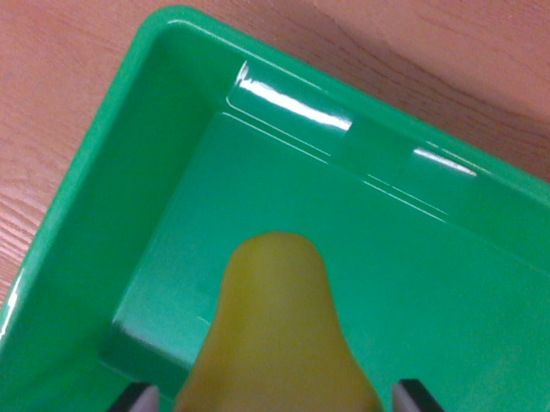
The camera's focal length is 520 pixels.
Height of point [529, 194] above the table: 13 centimeters
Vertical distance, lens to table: 42 centimeters
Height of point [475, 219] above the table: 3 centimeters
